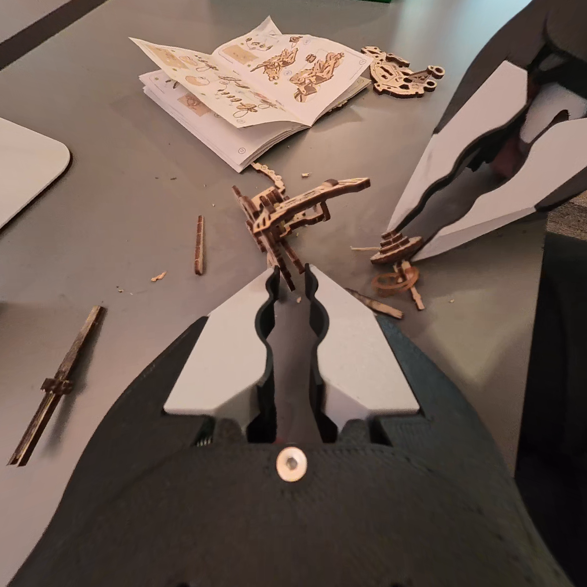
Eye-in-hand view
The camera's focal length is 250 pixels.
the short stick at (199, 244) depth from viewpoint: 0.19 meters.
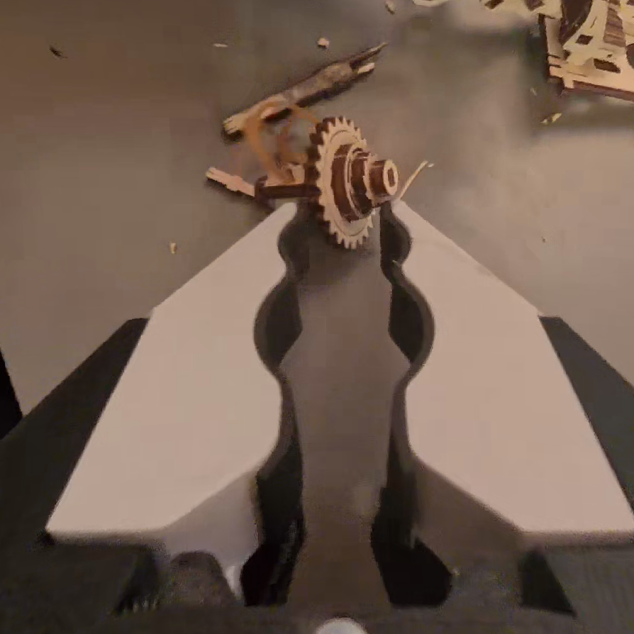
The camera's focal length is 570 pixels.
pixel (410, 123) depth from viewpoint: 0.17 meters.
